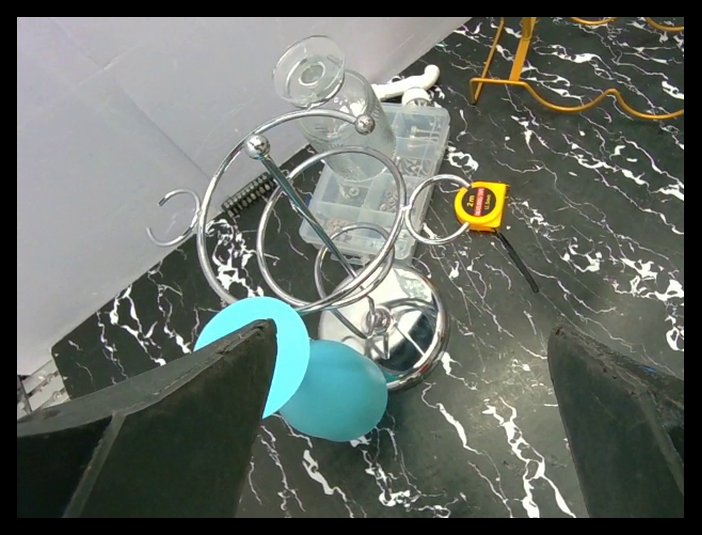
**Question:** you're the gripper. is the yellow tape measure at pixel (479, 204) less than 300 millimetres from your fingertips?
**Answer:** no

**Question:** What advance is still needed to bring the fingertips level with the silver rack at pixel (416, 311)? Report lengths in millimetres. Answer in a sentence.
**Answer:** The remaining forward travel before the fingers are even with the silver rack at pixel (416, 311) is 213 millimetres.

